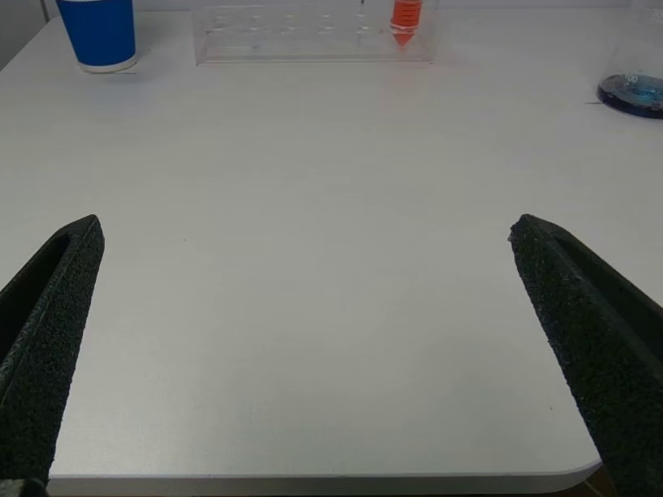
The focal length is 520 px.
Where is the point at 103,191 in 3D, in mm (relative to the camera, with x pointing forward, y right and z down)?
(346, -159, -40)

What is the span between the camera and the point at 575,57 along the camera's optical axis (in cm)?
56.8

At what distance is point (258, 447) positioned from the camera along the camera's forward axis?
0.218 metres

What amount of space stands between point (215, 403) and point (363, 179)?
202 mm

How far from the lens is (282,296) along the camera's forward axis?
0.285 meters

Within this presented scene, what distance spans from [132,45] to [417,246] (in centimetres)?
36.6

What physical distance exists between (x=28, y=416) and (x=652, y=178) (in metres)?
0.430

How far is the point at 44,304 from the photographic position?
85 millimetres

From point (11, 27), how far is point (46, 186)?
47.3 centimetres

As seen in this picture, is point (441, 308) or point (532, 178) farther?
point (532, 178)

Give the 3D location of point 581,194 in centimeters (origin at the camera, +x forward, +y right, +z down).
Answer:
(37.7, 16.9, -3.7)

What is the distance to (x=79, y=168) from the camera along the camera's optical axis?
0.365 m

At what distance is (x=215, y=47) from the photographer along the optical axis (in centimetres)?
52.6

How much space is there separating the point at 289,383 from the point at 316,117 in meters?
0.264

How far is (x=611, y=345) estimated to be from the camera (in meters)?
0.091

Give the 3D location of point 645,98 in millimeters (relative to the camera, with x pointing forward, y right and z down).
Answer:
(469, 263, -127)

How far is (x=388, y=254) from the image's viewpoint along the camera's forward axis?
12.48 inches

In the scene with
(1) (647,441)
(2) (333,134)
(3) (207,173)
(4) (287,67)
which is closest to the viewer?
(1) (647,441)

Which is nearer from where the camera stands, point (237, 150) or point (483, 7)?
point (237, 150)

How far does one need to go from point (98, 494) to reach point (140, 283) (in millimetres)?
114

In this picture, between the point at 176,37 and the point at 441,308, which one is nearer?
the point at 441,308

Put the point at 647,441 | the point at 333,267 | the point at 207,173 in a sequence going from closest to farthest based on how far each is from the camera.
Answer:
the point at 647,441 → the point at 333,267 → the point at 207,173

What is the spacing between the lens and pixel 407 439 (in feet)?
0.745
